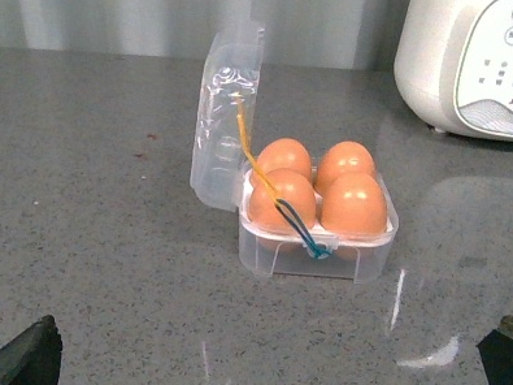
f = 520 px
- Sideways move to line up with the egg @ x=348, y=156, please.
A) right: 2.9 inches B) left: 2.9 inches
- A
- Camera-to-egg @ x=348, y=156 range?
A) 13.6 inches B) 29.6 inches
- A
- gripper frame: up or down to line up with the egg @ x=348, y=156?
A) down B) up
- A
